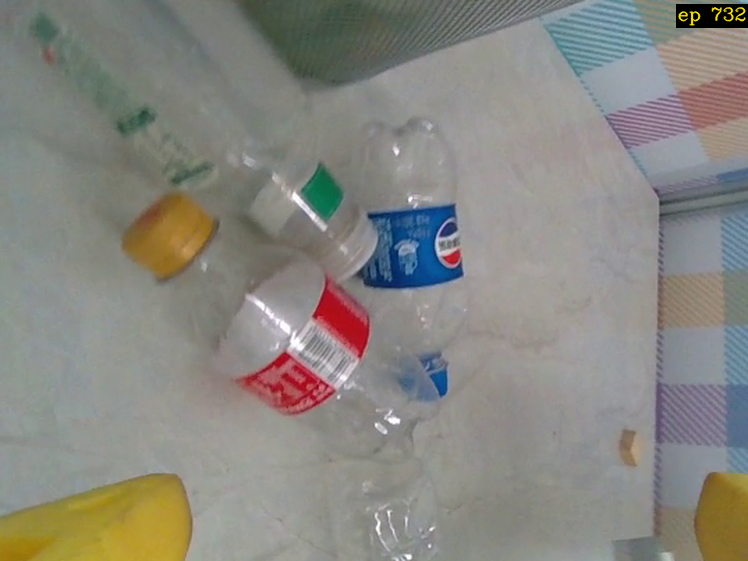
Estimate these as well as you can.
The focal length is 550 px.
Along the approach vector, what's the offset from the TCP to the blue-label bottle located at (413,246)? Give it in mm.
Close to 198 mm.

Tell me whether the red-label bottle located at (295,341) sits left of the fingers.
Yes

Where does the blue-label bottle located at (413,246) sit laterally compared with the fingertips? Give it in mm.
Something like 12 mm to the left.

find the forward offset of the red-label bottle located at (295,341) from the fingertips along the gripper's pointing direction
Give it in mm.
The red-label bottle located at (295,341): 114 mm.

